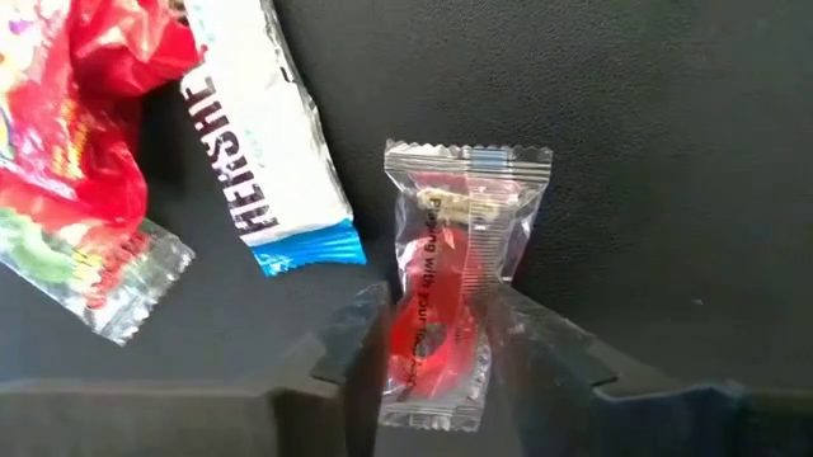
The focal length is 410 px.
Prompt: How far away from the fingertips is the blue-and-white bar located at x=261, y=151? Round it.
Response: 2 inches

